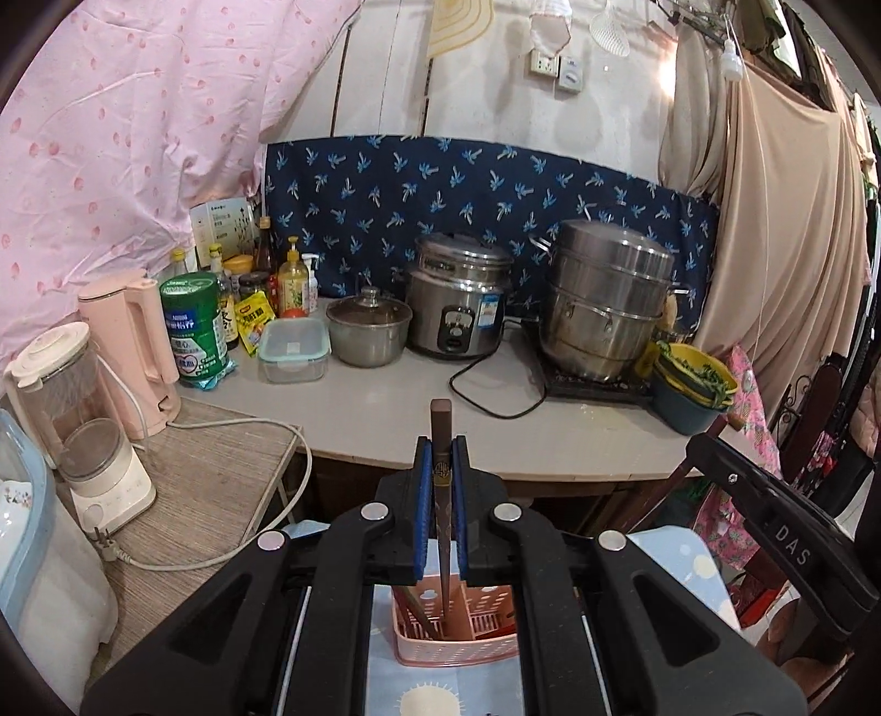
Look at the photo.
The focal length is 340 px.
<question>If the rice cooker @ (460, 297) started tipping sideways toward the stacked steel steamer @ (605, 297), which side of the rice cooker @ (460, 297), left or right as the camera sees it, would need a brace?</question>
<answer>right</answer>
<question>If the image were rotated by 180 degrees, would the rice cooker @ (460, 297) lie to the right or left of the stacked steel steamer @ (605, 297)?</question>
<answer>right</answer>
